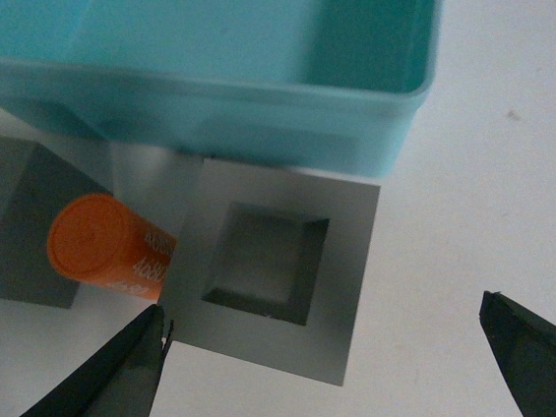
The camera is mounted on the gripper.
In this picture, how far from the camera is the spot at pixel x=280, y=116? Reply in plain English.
The estimated depth of the spot at pixel x=280, y=116 from the camera is 214 mm.
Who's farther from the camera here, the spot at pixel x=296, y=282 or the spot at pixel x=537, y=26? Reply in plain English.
In terms of distance to the camera, between the spot at pixel x=296, y=282 and the spot at pixel x=537, y=26 the larger belongs to the spot at pixel x=537, y=26.
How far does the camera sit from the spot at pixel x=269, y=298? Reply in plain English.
Relative to the camera, the spot at pixel x=269, y=298 sits at a depth of 184 mm.
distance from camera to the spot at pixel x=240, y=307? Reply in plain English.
The camera depth at the spot at pixel x=240, y=307 is 180 mm.
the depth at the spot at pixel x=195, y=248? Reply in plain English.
In this image, the depth of the spot at pixel x=195, y=248 is roughly 192 mm.
